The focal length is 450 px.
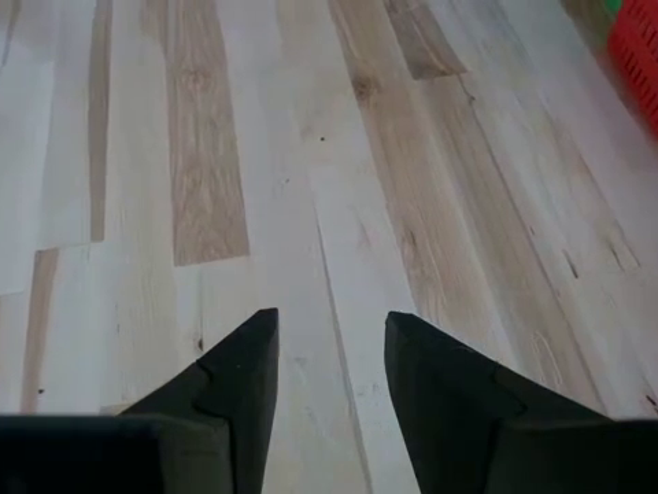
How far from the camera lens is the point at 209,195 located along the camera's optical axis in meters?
0.28

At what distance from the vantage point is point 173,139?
11.82 inches

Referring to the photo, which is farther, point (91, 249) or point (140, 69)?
point (140, 69)

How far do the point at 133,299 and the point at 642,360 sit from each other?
0.908 ft

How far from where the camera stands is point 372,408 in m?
0.23

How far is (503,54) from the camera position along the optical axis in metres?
0.34

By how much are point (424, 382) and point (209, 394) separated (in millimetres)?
40

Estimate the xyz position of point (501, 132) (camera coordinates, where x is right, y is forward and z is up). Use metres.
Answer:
(0.114, 0.308, 0.076)

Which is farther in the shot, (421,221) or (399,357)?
(421,221)

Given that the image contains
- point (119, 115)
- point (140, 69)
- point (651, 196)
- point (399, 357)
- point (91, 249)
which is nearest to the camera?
point (399, 357)

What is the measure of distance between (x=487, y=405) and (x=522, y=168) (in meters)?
0.26

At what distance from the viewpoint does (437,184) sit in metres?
0.29

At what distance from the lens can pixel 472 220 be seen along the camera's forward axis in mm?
278

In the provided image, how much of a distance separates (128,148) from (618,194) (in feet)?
1.04

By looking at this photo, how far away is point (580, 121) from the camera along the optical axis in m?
0.31

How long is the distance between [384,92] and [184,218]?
0.17 meters

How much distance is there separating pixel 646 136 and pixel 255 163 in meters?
0.26

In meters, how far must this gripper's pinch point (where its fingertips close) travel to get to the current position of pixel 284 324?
0.14

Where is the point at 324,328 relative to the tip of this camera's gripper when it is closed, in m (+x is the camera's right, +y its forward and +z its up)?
(-0.004, 0.136, -0.026)

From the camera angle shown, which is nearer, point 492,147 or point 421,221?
point 421,221

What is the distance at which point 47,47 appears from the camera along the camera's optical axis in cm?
33.8

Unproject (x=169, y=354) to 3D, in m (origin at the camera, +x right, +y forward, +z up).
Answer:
(-0.088, 0.236, -0.059)

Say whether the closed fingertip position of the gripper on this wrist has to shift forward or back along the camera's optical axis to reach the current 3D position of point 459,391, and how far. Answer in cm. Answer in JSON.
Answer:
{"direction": "back", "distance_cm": 4.0}

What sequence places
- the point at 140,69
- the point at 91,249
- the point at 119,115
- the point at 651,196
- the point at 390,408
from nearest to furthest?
the point at 390,408 → the point at 91,249 → the point at 651,196 → the point at 119,115 → the point at 140,69

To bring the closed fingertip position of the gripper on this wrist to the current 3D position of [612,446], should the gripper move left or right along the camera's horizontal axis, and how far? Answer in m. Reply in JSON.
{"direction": "right", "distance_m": 0.025}

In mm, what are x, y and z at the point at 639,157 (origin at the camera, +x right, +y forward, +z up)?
(197, 300, 57)

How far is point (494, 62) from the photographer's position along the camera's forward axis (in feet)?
1.10
